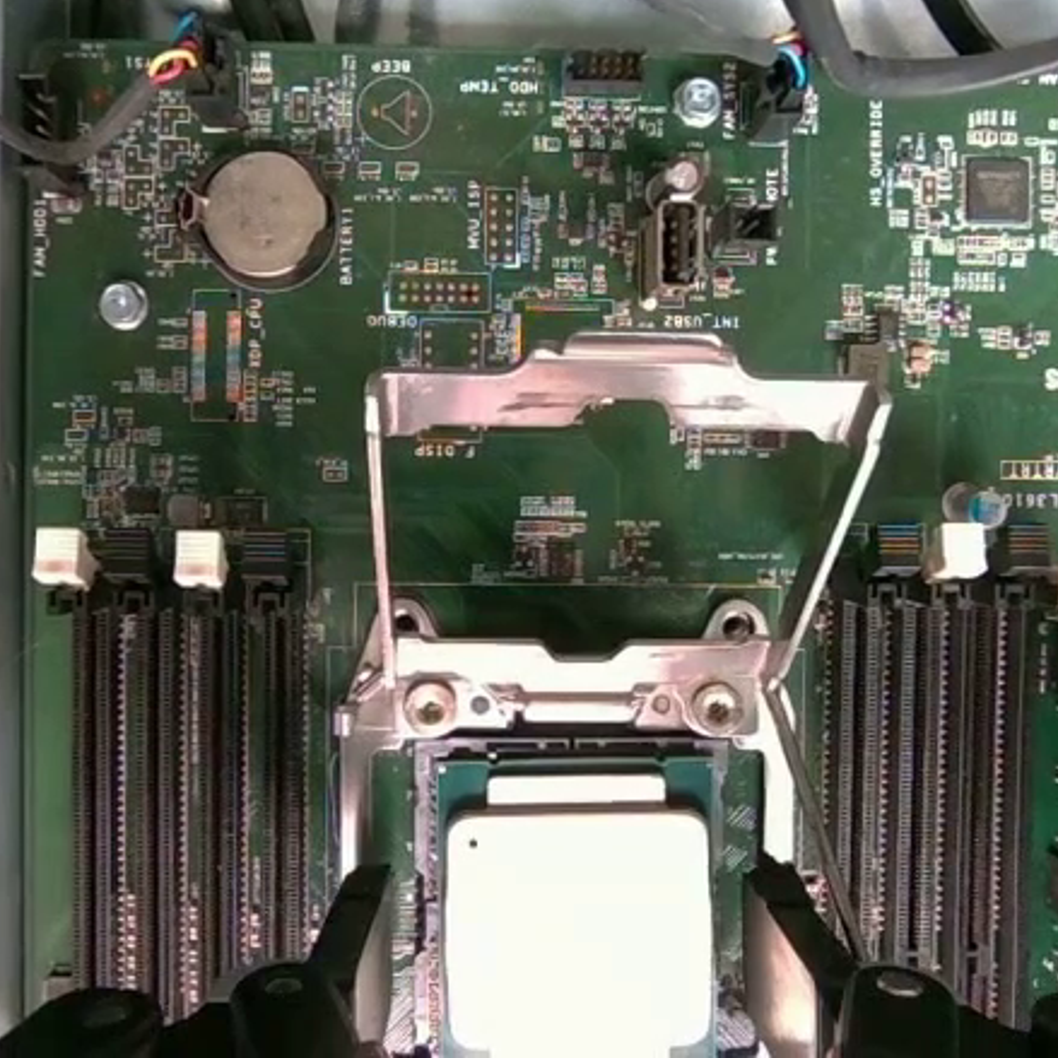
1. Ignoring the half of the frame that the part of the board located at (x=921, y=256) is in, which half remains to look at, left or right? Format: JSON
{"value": "left"}
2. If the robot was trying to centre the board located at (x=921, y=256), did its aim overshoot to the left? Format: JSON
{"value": "yes"}
